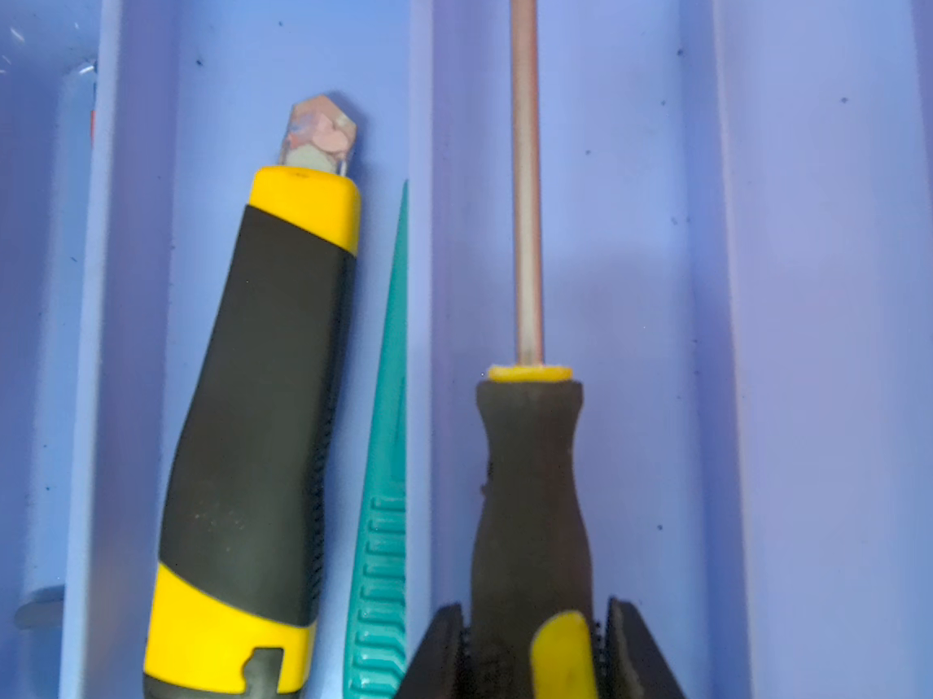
Using column numbers that increase to the right, is the column of the black-yellow screwdriver at (x=527, y=176) the smaller number compared with the yellow-black utility knife at (x=260, y=470)?
a. yes
b. no
Answer: b. no
Suppose the black-yellow screwdriver at (x=527, y=176) is rotated so it points at the teal knife at (x=380, y=599). Does it then point left or right in the camera's view?
a. left
b. right
Answer: a. left
